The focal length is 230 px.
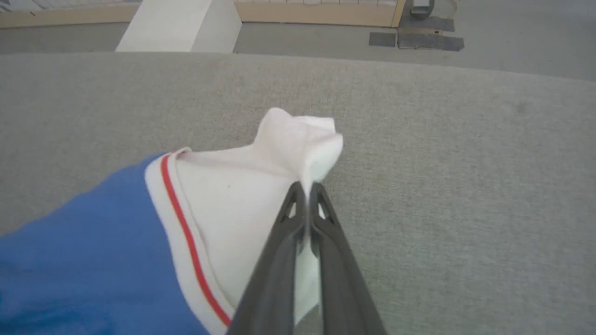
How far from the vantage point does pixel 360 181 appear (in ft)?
0.505

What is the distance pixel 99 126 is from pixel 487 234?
306 mm

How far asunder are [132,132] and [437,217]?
239 millimetres

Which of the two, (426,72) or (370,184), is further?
(426,72)

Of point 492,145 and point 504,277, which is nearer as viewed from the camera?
point 504,277

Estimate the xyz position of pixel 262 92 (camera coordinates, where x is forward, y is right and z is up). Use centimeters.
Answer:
(19.5, -3.0, 6.2)

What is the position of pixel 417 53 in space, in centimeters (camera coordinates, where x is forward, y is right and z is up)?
(61.4, 32.3, 30.4)

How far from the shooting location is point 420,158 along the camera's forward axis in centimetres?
15.7

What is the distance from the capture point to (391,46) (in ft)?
2.067

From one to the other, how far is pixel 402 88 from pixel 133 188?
0.210 meters

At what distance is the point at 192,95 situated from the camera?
0.201 m

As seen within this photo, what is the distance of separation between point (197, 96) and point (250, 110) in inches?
2.10

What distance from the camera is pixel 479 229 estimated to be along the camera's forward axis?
0.136 metres

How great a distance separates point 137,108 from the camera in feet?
0.660

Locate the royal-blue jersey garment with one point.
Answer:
(84, 260)

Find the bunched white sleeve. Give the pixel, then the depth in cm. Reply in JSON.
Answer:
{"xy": [280, 154], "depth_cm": 13.8}

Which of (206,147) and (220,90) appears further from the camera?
(220,90)

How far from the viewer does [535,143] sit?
0.154m

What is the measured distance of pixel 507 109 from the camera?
0.167 m
